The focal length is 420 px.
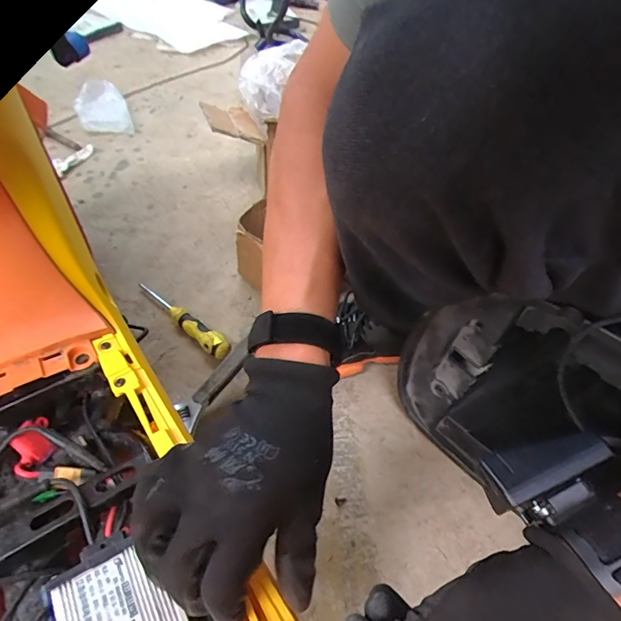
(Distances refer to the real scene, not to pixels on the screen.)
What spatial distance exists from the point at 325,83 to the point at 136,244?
561 millimetres

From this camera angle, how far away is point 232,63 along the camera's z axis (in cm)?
125.5

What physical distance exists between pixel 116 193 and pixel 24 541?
0.731 meters

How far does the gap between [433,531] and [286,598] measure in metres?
0.257

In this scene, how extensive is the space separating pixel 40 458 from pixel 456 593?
0.326 m

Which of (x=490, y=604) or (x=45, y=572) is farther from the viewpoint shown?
(x=45, y=572)

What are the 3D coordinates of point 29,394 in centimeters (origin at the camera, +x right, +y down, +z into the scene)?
(-24.1, 7.3, 36.1)

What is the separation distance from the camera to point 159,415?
34.7 cm

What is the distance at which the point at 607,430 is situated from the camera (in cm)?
53.0

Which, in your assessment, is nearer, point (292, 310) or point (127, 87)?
point (292, 310)

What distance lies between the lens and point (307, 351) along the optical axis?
0.272 m

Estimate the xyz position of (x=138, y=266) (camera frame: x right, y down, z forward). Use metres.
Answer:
(-0.289, -0.074, 0.707)

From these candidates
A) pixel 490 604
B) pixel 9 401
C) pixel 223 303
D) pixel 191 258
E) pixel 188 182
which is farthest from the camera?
pixel 188 182

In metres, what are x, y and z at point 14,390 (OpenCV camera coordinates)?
(-0.247, 0.067, 0.352)

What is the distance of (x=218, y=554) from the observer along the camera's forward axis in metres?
0.225

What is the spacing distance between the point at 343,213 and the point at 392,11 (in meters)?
0.085

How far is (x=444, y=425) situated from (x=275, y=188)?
13.74 inches

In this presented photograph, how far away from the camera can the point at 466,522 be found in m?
0.460

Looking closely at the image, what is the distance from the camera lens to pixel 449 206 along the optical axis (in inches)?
6.28

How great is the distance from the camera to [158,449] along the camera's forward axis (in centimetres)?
33.0

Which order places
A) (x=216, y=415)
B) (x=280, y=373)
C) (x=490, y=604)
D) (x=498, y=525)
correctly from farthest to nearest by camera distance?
(x=216, y=415) > (x=498, y=525) > (x=280, y=373) > (x=490, y=604)

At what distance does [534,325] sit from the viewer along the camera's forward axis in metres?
0.360
